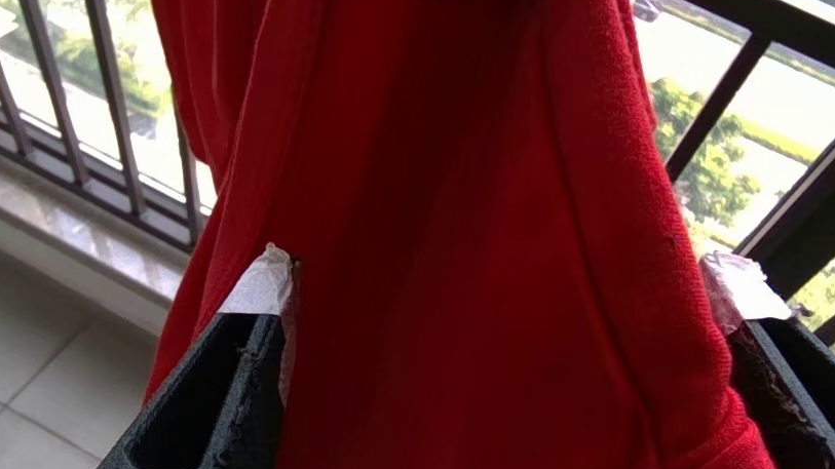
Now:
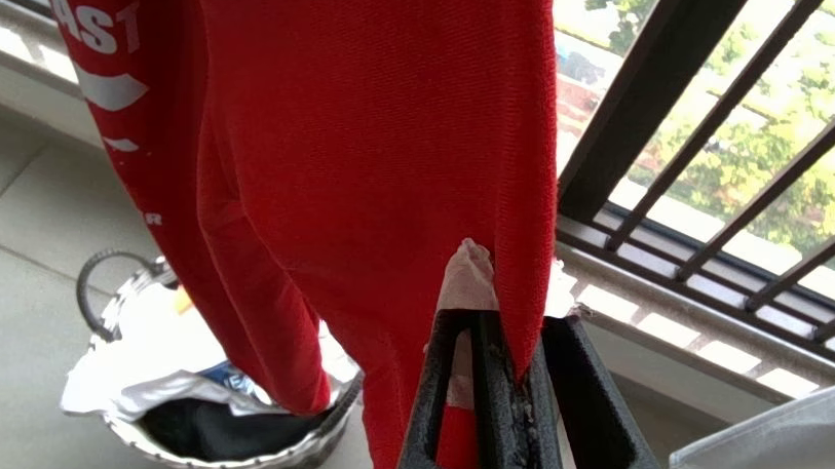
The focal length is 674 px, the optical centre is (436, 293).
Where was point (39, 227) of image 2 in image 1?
[76, 406]
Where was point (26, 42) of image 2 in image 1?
[95, 237]
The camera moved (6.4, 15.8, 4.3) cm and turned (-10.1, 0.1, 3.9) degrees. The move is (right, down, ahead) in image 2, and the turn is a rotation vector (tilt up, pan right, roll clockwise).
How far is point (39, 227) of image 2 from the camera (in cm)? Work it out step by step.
Same point in image 1: (76, 406)
Lens distortion: small
Corrected for the turn = (76, 406) rotated by (10.1, -0.1, -3.9) degrees = (85, 310)
Shift in y = 310 - 227 = 83 px
Pixels from centre = 310 - 293 = 17 px
Depth = (focal length · move down - pixels from centre · move ahead) / shift = (674 · 15.8 - 17 · 4.3) / 83 = (10649.2 - 73.1) / 83 = 10576.1 / 83 = 127.4 cm
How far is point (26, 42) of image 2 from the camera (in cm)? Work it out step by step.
Same point in image 1: (95, 237)
Lens distortion: small
Corrected for the turn = (95, 237) rotated by (10.1, -0.1, -3.9) degrees = (77, 139)
Shift in y = 139 - 42 = 97 px
Pixels from centre = 139 - 293 = -154 px
Depth = (focal length · move down - pixels from centre · move ahead) / shift = (674 · 15.8 - (-154) · 4.3) / 97 = (10649.2 - (-662.2)) / 97 = 11311.4 / 97 = 116.6 cm
